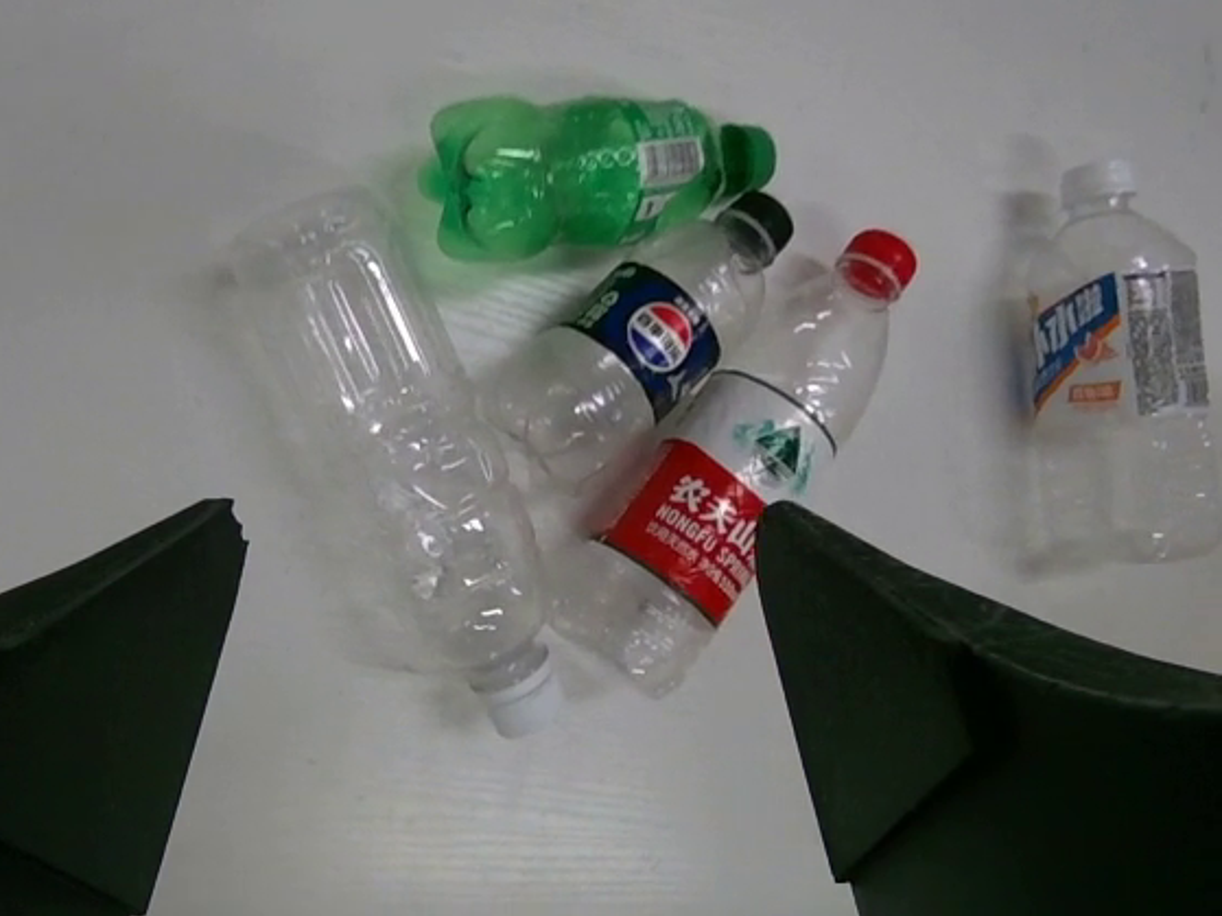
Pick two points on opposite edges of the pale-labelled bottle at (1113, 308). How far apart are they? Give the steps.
True size ≈ 19.5 cm
Opposite edges: (1111, 162), (1119, 560)
Size in pixels = √((1119 - 1111)² + (560 - 162)²) = 398 px
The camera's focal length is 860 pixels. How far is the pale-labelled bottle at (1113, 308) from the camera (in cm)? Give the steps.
Depth = focal length · true size / size in pixels = 860 · 19.5 / 398 = 42.1 cm
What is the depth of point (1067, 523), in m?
0.43
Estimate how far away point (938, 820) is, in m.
0.08
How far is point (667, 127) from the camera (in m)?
0.33
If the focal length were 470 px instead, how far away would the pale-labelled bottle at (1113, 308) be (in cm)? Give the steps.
Depth = focal length · true size / size in pixels = 470 · 19.5 / 398 = 23.0 cm
